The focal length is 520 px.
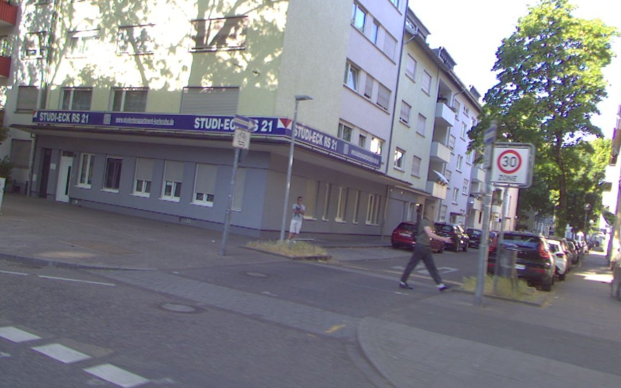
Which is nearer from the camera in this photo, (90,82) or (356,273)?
(356,273)

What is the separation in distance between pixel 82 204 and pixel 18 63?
9597mm

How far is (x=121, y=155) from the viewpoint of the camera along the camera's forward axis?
915 inches

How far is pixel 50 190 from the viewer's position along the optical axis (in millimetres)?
25237

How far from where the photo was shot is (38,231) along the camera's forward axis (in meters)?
12.9

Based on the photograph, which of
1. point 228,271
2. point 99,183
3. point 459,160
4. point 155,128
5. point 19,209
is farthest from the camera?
point 459,160

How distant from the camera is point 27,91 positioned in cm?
2724

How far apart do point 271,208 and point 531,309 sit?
10.9 metres

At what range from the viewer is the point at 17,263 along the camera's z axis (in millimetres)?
9037

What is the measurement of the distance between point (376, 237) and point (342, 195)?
212 inches

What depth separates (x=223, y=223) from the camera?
20151 millimetres

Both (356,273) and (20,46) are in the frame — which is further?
(20,46)

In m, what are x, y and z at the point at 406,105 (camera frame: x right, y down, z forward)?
(5.97, -5.27, 33.10)

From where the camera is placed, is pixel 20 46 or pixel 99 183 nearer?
pixel 99 183

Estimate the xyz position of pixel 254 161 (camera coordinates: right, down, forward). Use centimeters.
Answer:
(-213, -116, 1956)

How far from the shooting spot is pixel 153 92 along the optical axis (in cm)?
2271

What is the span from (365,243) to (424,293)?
14.5 meters

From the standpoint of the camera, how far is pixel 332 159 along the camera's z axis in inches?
803

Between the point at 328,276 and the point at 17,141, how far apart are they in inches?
892

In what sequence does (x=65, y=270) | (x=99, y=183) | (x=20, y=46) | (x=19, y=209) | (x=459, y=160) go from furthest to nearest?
(x=459, y=160) > (x=20, y=46) > (x=99, y=183) > (x=19, y=209) > (x=65, y=270)

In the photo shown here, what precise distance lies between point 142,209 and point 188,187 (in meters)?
2.74

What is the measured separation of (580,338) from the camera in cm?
839

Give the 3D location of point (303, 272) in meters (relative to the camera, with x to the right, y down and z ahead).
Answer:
(-0.18, 1.78, 12.29)
